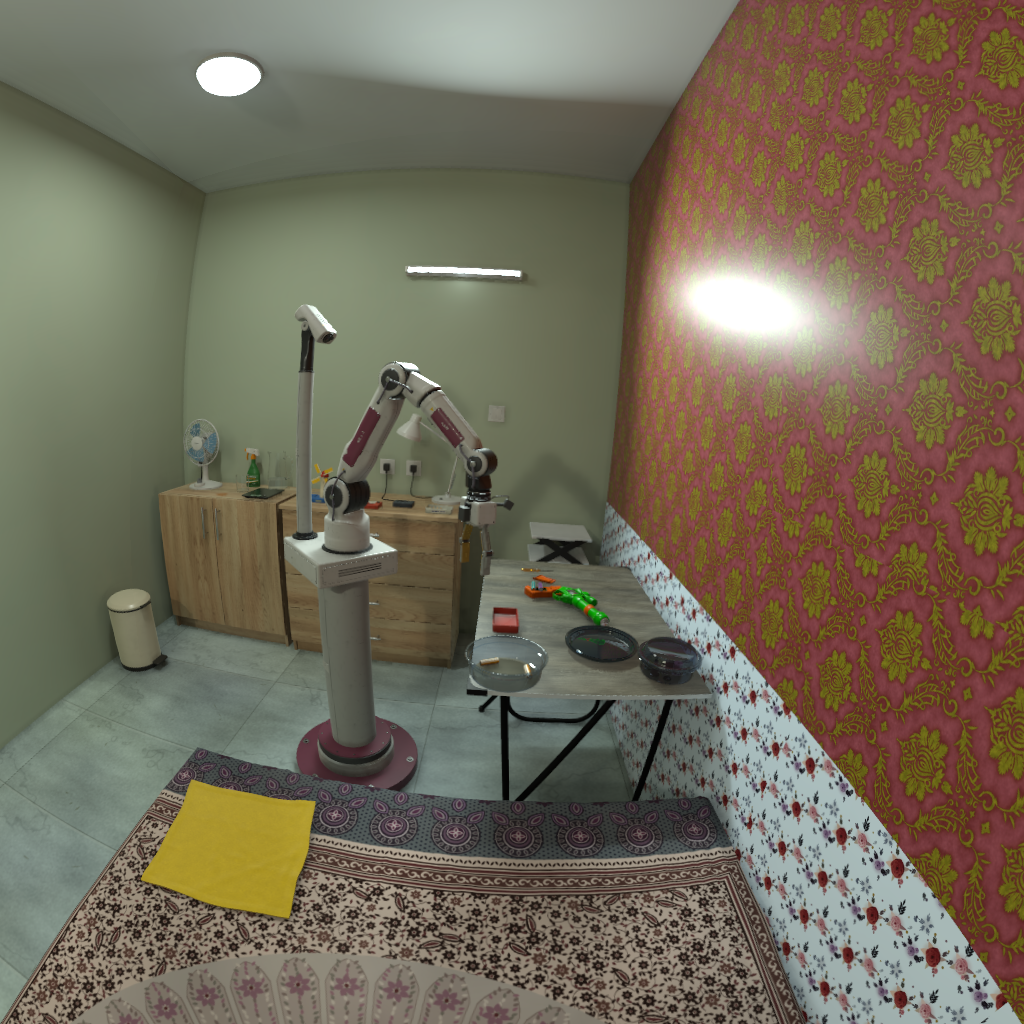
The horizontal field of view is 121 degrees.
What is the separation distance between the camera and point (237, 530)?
7.402ft

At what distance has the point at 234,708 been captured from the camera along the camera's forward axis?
182.2 cm

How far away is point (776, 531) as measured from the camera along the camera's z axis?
908 mm

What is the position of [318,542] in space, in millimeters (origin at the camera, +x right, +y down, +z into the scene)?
(-631, 100, 1500)

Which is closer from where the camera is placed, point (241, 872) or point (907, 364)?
point (907, 364)

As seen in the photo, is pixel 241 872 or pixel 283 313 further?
pixel 283 313

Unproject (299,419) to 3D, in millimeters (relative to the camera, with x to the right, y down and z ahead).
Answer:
(-679, -295, 1434)

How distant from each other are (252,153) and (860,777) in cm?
326.3

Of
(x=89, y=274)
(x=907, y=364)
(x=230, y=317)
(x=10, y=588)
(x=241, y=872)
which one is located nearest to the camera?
(x=907, y=364)

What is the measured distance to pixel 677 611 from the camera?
1445 millimetres

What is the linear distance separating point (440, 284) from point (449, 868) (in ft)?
8.272

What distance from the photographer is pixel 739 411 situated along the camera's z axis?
3.622ft

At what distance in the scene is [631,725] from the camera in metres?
1.766

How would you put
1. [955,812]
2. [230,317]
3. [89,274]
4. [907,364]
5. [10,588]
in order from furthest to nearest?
1. [230,317]
2. [89,274]
3. [10,588]
4. [907,364]
5. [955,812]

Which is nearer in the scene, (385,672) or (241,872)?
(241,872)

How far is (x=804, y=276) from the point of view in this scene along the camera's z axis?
0.776 meters

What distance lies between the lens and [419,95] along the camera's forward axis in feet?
4.885

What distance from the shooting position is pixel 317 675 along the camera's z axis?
2207 mm

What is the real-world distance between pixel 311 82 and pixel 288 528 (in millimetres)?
2067

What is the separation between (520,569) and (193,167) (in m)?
2.827

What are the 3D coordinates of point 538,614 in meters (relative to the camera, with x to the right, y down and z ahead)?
(0.083, 0.322, 1.502)

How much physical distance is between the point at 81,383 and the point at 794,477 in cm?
276.4

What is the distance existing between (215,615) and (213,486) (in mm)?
736
